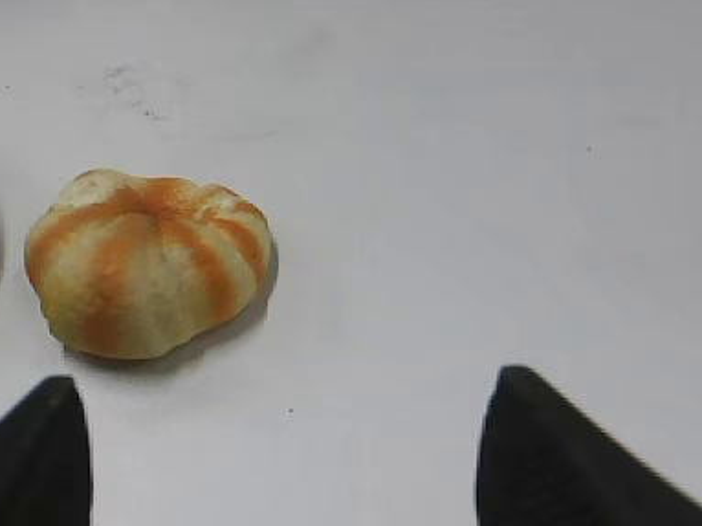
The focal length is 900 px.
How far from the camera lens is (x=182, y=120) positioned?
1.609 feet

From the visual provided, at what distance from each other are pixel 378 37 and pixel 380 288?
187 mm

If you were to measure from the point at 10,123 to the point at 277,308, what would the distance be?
199 millimetres

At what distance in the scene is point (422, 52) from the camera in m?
0.528

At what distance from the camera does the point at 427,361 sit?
39.6 cm

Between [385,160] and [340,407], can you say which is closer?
[340,407]

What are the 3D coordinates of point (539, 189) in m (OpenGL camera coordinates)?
(0.095, 0.037, -0.460)

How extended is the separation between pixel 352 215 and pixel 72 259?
144 millimetres

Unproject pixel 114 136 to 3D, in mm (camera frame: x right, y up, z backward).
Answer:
(-129, 69, -484)

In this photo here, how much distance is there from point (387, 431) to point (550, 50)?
10.48 inches

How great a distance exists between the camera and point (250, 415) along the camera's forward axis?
380mm

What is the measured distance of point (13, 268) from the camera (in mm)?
427

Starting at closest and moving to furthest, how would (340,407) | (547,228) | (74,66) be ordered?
(340,407)
(547,228)
(74,66)

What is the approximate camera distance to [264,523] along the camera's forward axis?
0.352 meters

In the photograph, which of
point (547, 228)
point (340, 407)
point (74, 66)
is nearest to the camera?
point (340, 407)

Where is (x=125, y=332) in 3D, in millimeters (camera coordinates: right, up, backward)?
(-93, -29, -365)

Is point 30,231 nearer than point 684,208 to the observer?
Yes

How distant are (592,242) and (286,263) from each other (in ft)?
0.481

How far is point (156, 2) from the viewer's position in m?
0.554

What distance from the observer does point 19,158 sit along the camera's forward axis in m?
0.472

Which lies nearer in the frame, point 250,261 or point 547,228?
point 250,261

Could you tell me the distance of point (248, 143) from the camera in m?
0.480

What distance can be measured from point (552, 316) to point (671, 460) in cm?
7.9
